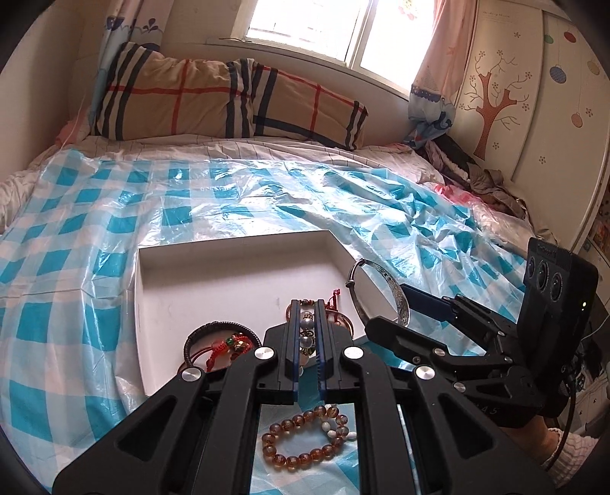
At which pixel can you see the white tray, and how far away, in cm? [233, 282], 29.0 cm
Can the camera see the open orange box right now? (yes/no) No.
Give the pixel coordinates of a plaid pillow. [229, 103]
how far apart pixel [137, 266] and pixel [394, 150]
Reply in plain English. I'd say 128.5 cm.
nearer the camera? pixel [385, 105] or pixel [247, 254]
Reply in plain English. Looks like pixel [247, 254].
